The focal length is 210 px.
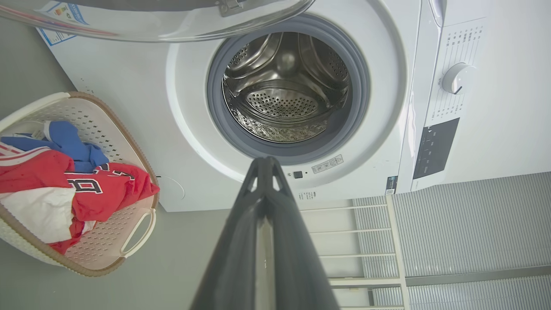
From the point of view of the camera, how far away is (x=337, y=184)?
0.550 m

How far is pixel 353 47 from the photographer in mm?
384

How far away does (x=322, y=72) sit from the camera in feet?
2.501

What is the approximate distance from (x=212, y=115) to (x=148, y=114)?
147 mm

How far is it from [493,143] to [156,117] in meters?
0.808

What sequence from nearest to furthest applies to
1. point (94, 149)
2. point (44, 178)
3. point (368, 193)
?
point (44, 178)
point (94, 149)
point (368, 193)

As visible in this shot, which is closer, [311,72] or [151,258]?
[151,258]

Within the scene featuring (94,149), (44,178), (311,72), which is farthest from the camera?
(311,72)

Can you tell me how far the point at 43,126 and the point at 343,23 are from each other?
1.873 feet

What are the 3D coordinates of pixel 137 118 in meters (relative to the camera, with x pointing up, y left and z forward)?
(0.070, 0.318, 0.488)

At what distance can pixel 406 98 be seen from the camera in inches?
16.26

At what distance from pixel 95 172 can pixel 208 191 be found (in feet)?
0.910

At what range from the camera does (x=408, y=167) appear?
20.03 inches

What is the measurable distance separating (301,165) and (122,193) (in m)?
0.397

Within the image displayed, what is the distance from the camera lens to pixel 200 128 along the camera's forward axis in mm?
507

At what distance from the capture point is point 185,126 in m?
0.499

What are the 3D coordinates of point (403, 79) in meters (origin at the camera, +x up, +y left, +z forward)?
(0.131, -0.246, 0.397)

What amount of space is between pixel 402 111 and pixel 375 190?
22.5 centimetres

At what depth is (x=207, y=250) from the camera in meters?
0.926

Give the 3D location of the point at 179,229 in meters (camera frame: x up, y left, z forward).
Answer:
(-0.302, 0.352, 0.778)

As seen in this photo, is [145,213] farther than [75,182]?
Yes

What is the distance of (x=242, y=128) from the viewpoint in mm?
537

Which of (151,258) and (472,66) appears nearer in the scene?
(472,66)
